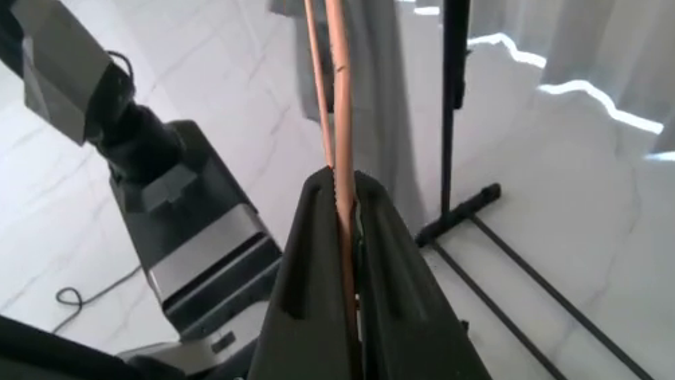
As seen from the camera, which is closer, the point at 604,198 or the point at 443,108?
the point at 443,108

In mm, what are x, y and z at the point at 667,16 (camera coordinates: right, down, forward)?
(839, -442, 1161)

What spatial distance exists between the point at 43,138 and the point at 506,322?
78.48 inches

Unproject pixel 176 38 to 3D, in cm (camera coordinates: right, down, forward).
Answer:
(-85.1, -80.0, 221.8)

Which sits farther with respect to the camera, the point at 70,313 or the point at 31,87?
the point at 70,313

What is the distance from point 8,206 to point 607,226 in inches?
82.86

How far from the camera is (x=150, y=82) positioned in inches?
79.47

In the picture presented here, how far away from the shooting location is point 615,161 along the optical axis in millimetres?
1335

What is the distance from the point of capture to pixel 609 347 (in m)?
1.028

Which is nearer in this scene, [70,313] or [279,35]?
[70,313]

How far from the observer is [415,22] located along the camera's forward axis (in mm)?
1911

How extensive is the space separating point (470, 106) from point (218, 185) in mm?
1247

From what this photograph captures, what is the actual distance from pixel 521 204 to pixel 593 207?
18.7 cm

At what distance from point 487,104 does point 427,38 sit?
45.1 centimetres

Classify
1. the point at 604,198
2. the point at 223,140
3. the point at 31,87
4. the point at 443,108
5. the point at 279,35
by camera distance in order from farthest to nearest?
the point at 279,35 > the point at 223,140 > the point at 604,198 > the point at 443,108 > the point at 31,87

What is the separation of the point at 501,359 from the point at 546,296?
8.22 inches

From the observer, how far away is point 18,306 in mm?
1330

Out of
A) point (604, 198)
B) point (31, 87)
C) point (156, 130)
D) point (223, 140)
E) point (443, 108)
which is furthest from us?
point (223, 140)

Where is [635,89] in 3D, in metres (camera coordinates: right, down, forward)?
(0.884, -0.300, 1.347)

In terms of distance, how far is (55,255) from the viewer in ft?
4.686

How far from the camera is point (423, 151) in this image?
1.487 metres

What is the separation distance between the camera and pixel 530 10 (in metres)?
1.524

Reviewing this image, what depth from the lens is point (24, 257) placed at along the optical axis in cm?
145.2
